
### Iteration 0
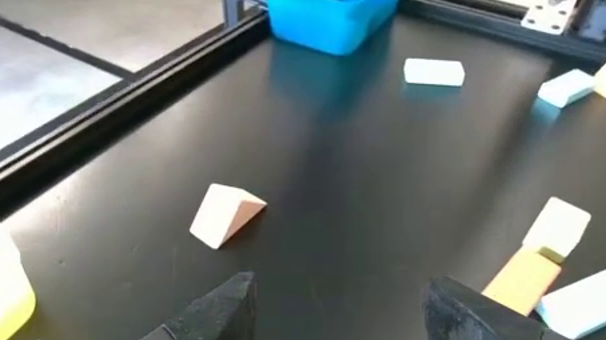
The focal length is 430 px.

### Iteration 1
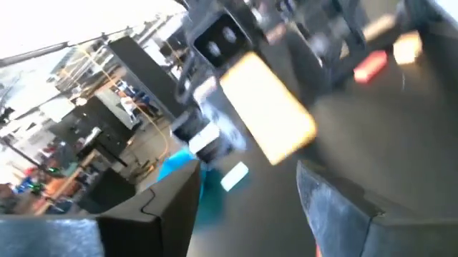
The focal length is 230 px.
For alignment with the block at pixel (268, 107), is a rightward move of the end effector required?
yes
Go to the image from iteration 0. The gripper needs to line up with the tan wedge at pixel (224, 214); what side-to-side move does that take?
Lining my fingers up with the tan wedge at pixel (224, 214) takes a sideways move of 6.9 cm left.
